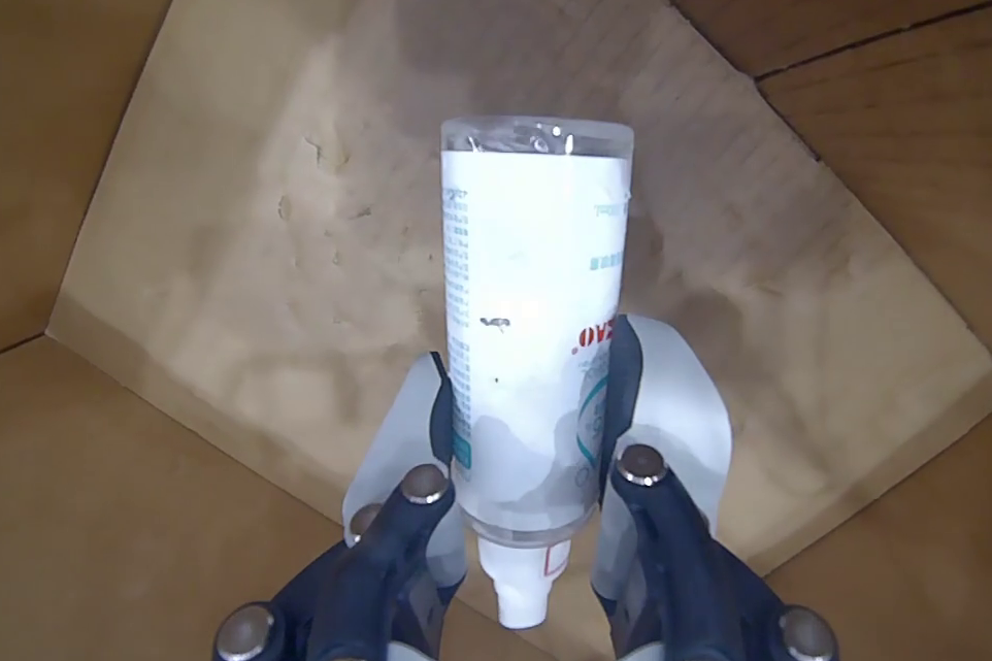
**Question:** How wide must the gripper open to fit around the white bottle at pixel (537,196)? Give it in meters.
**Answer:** 0.033 m

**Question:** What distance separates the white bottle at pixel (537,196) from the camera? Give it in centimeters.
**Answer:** 8.5 cm

